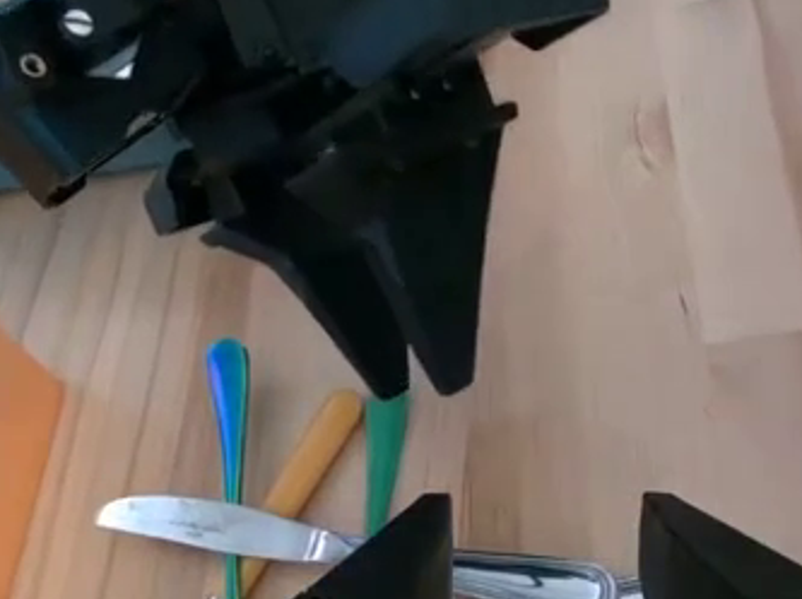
Looking down the gripper's axis, the fingertips are behind the knife @ (559, 588) by 13 cm.
Pointing the fingers straight at the knife @ (559, 588) calls for a shift of 2 cm to the right and 9 cm down.
